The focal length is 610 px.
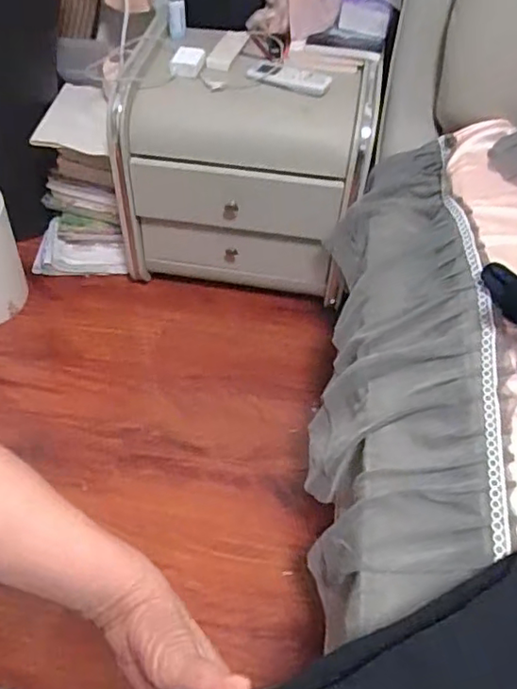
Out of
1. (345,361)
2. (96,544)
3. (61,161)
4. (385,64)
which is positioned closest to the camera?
(96,544)

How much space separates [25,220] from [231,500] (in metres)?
0.88

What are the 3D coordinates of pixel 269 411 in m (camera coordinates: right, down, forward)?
(0.018, 0.127, 1.173)

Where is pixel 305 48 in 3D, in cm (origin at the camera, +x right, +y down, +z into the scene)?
(8.4, -54.7, 111.3)

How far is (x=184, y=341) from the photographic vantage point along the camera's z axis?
127.4cm

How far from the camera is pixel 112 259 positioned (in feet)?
4.45

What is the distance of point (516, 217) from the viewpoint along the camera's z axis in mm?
882

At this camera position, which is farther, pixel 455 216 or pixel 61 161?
pixel 61 161

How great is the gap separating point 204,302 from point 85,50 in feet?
1.95

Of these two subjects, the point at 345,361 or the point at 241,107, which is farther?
the point at 241,107

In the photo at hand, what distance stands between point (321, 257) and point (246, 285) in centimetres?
20.0

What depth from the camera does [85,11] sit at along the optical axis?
3.960 feet

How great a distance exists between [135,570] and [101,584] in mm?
23

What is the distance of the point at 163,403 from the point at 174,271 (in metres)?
0.30

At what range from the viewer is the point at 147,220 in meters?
1.18

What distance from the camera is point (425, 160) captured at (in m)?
1.02

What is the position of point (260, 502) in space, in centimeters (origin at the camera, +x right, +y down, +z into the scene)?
(0.1, 27.4, 107.4)

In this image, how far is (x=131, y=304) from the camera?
4.332ft

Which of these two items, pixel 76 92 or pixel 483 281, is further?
pixel 76 92

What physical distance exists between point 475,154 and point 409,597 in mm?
680

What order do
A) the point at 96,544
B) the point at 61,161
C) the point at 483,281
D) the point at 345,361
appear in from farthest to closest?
1. the point at 61,161
2. the point at 345,361
3. the point at 483,281
4. the point at 96,544

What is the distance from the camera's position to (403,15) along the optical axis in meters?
1.00

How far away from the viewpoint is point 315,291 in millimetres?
1280
